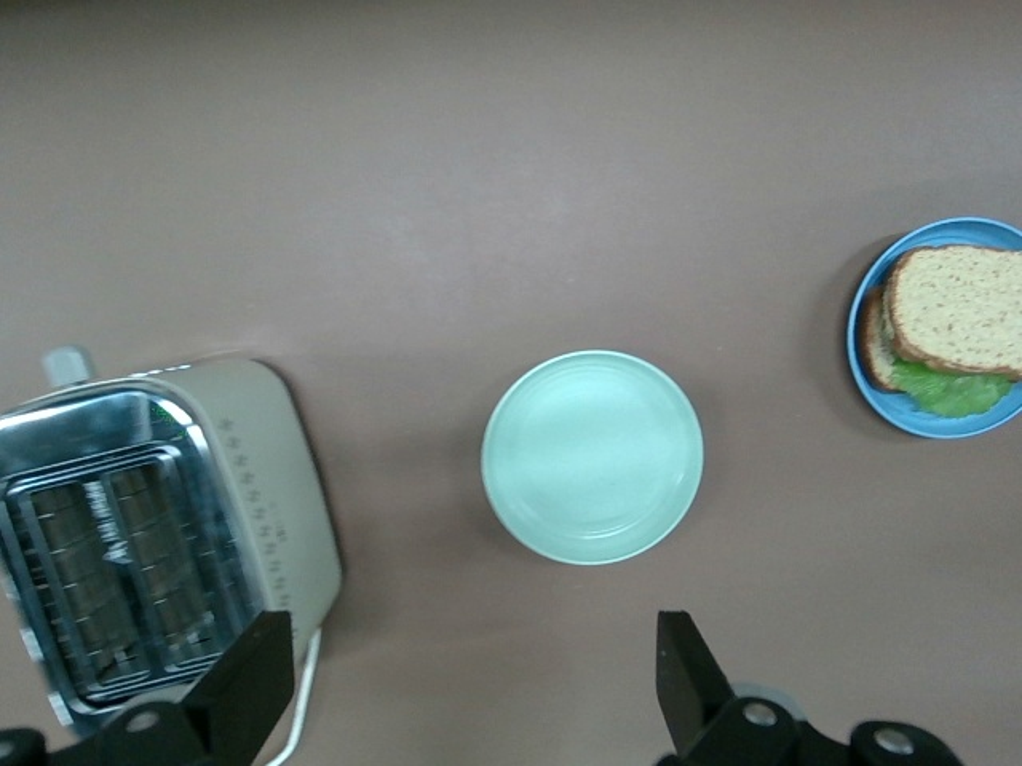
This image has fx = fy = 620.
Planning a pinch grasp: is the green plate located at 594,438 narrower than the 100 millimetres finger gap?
No

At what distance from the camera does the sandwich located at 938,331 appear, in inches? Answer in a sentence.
Seen from the camera, the sandwich located at 938,331 lies at a depth of 20.6 inches.

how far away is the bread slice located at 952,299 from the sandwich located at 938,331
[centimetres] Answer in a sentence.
The Euclidean distance from the sandwich located at 938,331 to the bread slice located at 952,299 measures 3.2 centimetres.

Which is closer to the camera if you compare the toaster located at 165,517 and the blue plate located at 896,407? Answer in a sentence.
Of the toaster located at 165,517 and the blue plate located at 896,407, the shallower in depth is the toaster.

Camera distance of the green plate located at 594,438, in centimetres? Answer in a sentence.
From where the picture was taken, the green plate located at 594,438 is about 57.0 centimetres away.

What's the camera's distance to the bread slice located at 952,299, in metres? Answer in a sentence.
The distance from the camera to the bread slice located at 952,299 is 0.527 metres.

